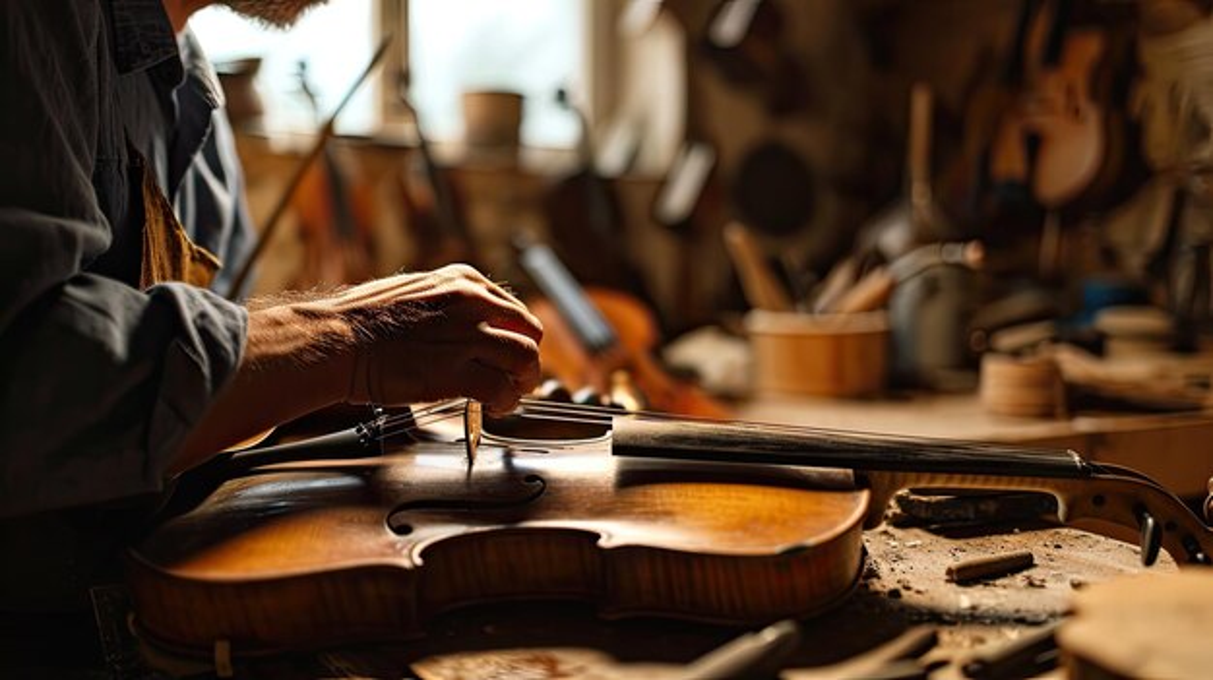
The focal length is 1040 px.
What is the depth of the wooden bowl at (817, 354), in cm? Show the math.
Edge pixels: (752, 353), (887, 354)
True size: about 33.0 cm
Size in the image = sqrt((887 - 752)^2 + (354 - 353)^2) = 135 px
Distance = focal length * true size / size in the image = 1040 * 33.0 / 135 = 254.2 cm
